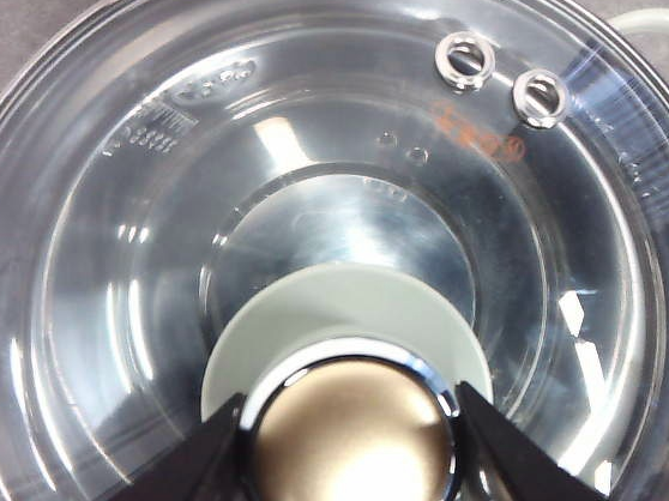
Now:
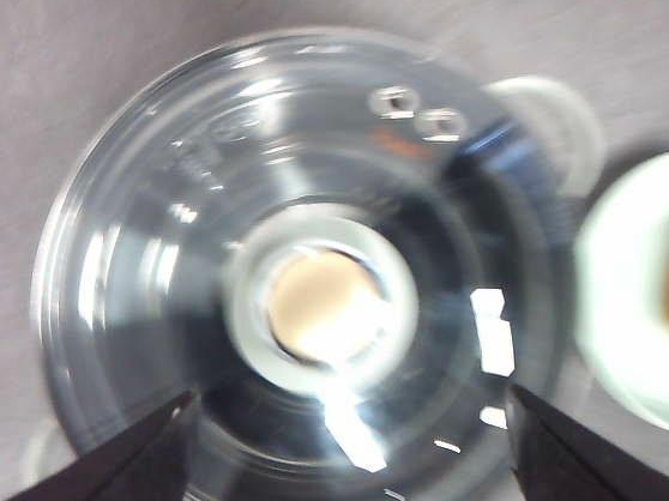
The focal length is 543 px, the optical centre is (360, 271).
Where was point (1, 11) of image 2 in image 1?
out of view
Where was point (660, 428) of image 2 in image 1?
out of view
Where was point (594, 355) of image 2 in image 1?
out of view
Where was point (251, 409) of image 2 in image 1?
hidden
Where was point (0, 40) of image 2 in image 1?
out of view
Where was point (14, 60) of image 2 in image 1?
out of view
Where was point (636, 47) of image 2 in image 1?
out of view
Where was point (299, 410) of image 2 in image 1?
hidden
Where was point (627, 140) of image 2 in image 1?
out of view
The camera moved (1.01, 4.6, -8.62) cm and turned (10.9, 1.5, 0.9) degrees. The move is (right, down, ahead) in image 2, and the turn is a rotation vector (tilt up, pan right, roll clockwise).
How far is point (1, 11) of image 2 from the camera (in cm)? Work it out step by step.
Same point in image 1: out of view, so can't triangulate
Estimated depth ≈ 38.3 cm
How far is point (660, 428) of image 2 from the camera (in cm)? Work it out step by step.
Same point in image 1: out of view, so can't triangulate
Estimated depth ≈ 39.8 cm
